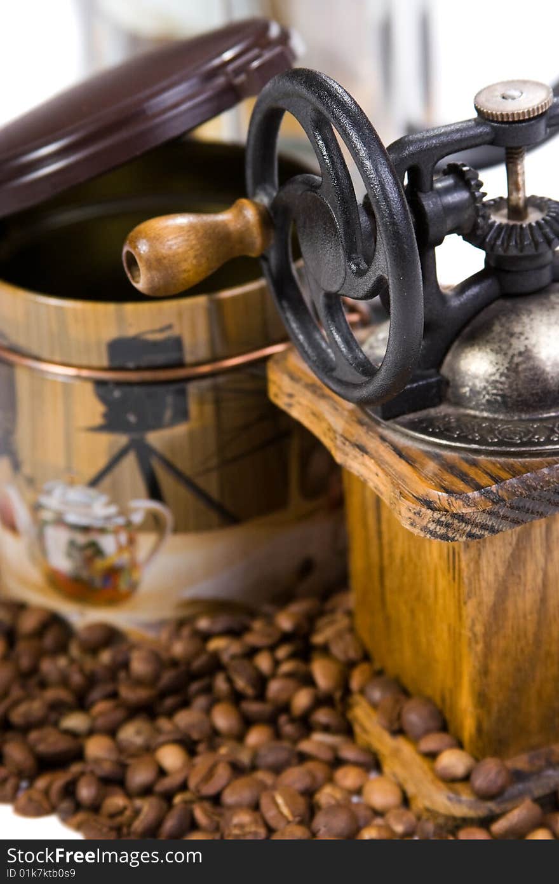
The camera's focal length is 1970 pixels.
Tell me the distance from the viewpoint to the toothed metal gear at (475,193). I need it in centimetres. 51.0
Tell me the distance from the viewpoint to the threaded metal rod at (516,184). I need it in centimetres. 51.9
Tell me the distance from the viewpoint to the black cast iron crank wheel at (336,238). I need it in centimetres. 50.5
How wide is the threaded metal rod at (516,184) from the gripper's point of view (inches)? 0.2
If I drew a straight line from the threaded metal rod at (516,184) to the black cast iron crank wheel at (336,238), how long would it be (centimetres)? 5.2
